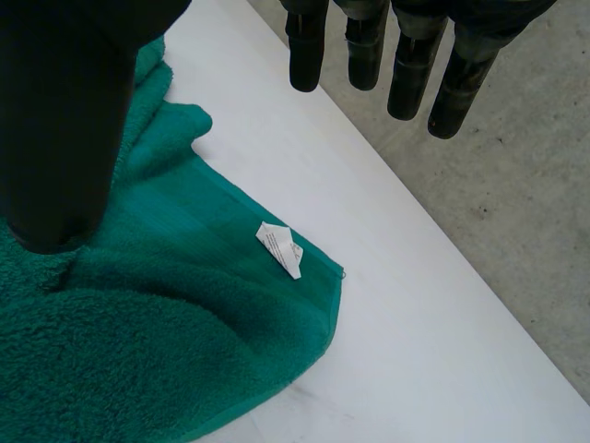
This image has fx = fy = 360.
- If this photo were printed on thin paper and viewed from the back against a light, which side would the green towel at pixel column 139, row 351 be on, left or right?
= right
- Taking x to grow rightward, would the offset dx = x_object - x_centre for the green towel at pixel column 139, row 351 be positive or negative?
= negative
